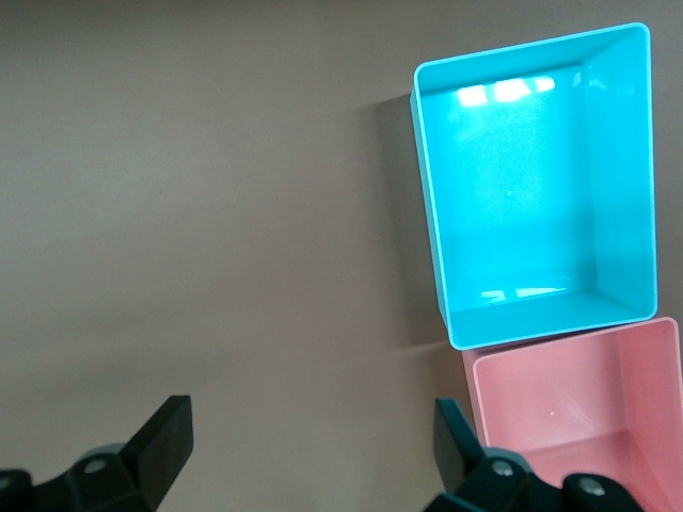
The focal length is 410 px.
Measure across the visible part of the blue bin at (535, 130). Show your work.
Real span ~ 31.9 cm
Edge pixels: (526, 43), (566, 332)
Span in the image = sqrt((566 - 526)**2 + (332 - 43)**2) = 292 px
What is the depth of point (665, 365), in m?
0.506
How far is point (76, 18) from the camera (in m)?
0.506
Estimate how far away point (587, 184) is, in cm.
54.2
